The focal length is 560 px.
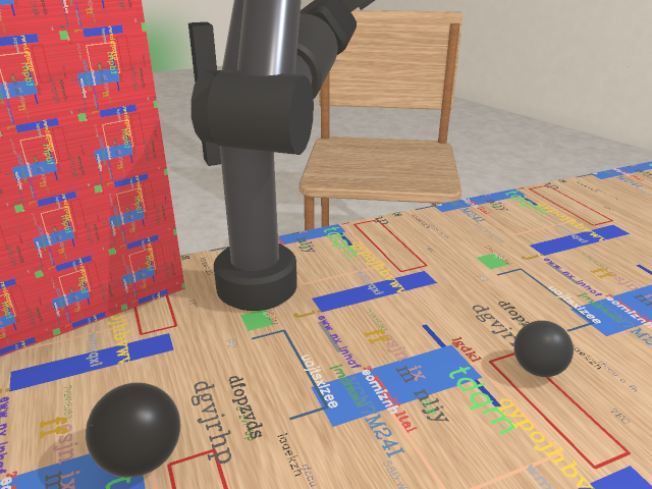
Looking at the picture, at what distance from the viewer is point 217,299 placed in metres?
0.525

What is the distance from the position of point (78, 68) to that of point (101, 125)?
0.145ft

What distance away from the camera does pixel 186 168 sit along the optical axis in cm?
282.1

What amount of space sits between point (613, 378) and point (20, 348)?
1.553 feet

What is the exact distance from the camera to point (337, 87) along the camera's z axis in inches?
69.53

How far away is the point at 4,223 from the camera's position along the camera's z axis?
16.40 inches

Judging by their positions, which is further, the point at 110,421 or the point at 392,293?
the point at 392,293

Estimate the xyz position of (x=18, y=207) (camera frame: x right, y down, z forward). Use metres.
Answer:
(-0.227, -0.028, 0.418)

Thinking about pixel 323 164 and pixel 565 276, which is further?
pixel 323 164

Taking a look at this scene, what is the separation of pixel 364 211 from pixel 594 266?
6.057ft

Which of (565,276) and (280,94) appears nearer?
(280,94)

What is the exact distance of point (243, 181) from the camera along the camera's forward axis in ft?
1.507

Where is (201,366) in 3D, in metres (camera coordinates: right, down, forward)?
(-0.099, 0.096, 0.447)

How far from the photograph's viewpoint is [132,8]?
410mm

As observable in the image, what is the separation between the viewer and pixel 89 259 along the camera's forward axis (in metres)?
0.468

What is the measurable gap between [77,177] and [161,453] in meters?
0.221

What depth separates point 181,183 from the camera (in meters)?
2.659
